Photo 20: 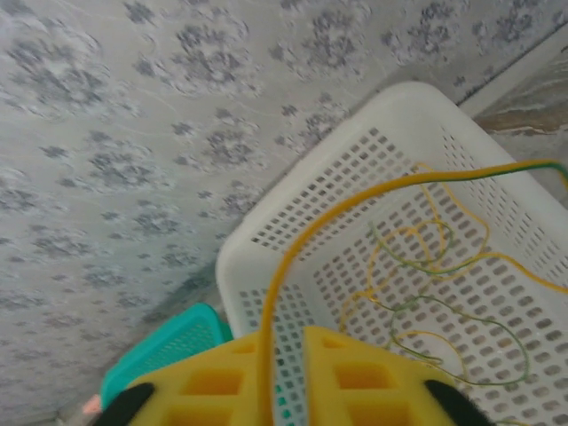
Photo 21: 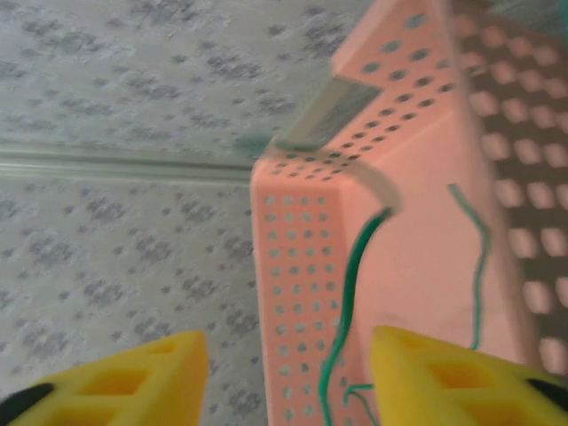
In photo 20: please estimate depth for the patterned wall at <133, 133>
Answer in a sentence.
Judging by eye, the patterned wall at <133, 133> is 9.7 in from the camera.
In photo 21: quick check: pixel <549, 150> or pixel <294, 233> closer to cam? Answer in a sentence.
Weighing pixel <549, 150> against pixel <294, 233> for camera distance, the nearer is pixel <549, 150>.
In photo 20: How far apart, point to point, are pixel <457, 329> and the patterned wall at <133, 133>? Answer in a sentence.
distance from pixel <457, 329> to the patterned wall at <133, 133> is roughly 12.1 in
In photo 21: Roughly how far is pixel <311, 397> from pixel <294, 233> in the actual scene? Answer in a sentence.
Between pixel <311, 397> and pixel <294, 233>, the distance is 5.0 in.
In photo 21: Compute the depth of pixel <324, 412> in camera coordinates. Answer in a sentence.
Relative to the camera, pixel <324, 412> sits at a depth of 10.3 in.
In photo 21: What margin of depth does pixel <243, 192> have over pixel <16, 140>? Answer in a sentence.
Relative to the camera, pixel <243, 192> is deeper than pixel <16, 140> by 5.8 in.
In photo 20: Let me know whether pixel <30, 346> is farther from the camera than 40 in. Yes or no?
no
